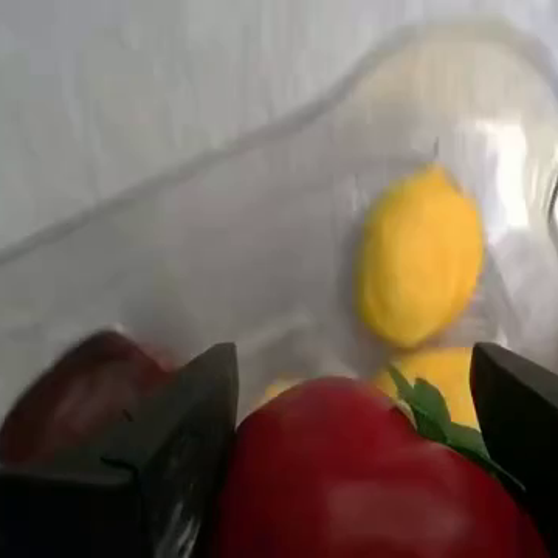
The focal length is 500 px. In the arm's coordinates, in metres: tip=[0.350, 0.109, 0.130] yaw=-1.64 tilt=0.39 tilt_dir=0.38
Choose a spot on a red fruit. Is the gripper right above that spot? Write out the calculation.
Red fruit: at (344, 487)
Where the gripper would land: (352, 366)
Error right in the picture ≈ 0.002 m
Error up in the picture ≈ -0.011 m
Picture right, in the arm's axes = (cos(yaw), sin(yaw)) = (cos(-1.64), sin(-1.64)) = (-0.069, -0.998)
Picture up, in the arm's axes = (-sin(yaw), cos(yaw)) = (0.998, -0.069)
Move = error right × picture right + error up × picture up = 0.002 × (-0.069, -0.998) + (-0.011) × (0.998, -0.069) = (-0.011, -0.001) m
New position = tip + move = (0.350, 0.109) + (-0.011, -0.001) = (0.339, 0.108) m
Length of the move = √((-0.011)² + (-0.001)²) = 0.011 m
Lined up (within 0.02 m)? 0.011 < 0.02, so yes
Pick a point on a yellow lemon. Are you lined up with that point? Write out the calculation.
Yellow lemon: at (420, 242)
Where the gripper would land: (352, 366)
Error right in the picture ≈ 0.019 m
Error up in the picture ≈ 0.032 m
Picture right, in the arm's axes = (cos(yaw), sin(yaw)) = (cos(-1.64), sin(-1.64)) = (-0.069, -0.998)
Picture up, in the arm's axes = (-sin(yaw), cos(yaw)) = (0.998, -0.069)
Move = error right × picture right + error up × picture up = 0.019 × (-0.069, -0.998) + 0.032 × (0.998, -0.069) = (0.031, -0.021) m
New position = tip + move = (0.350, 0.109) + (0.031, -0.021) = (0.381, 0.088) m
Length of the move = √(0.031² + (-0.021)²) = 0.037 m
Lined up (within 0.02 m)? 0.037 ≥ 0.02, so no
